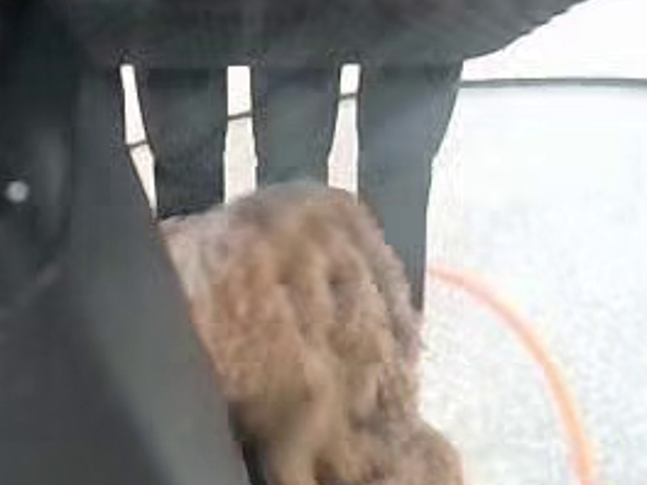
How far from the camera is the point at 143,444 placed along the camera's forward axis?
6.5 centimetres

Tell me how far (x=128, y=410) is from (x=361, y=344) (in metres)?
0.039

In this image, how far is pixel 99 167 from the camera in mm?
59

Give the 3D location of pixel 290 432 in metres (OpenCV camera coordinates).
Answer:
(-0.004, 0.023, 0.090)

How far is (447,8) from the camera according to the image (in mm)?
64

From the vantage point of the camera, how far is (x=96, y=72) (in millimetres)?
61

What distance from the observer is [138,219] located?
64mm

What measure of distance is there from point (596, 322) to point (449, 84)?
9.0 cm

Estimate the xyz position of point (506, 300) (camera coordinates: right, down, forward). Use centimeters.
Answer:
(4.5, 1.4, 19.1)

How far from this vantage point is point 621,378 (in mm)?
168

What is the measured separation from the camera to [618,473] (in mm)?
153

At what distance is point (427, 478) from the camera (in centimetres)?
10.3

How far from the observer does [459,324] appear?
0.189 meters

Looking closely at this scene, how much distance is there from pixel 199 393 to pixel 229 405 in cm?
1.5

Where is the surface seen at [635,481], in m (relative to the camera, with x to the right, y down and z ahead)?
(0.060, 0.047, 0.152)

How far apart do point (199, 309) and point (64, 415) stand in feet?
0.102
